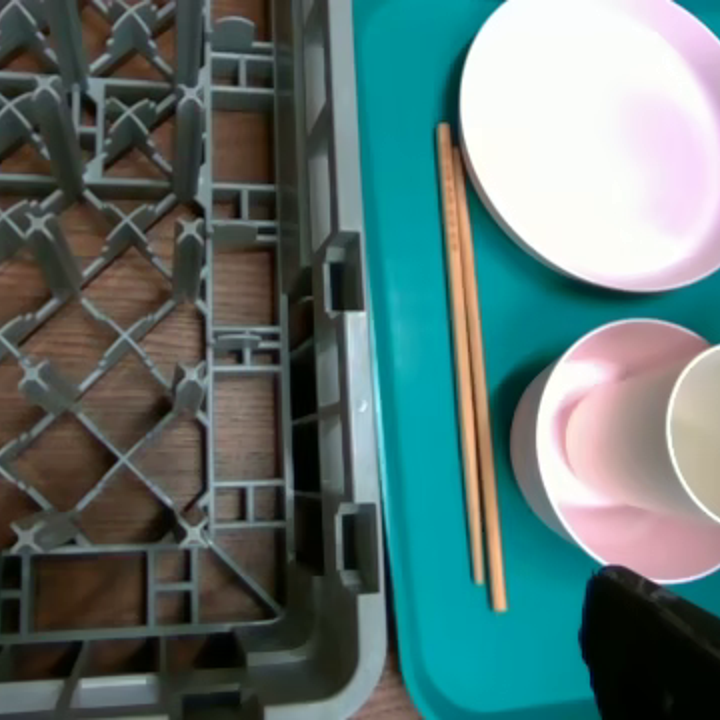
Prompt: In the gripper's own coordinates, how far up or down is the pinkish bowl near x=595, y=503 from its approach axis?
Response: 12.7 cm down

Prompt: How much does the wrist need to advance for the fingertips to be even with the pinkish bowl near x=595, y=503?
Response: 18.0 cm

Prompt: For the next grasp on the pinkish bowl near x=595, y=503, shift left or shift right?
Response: right

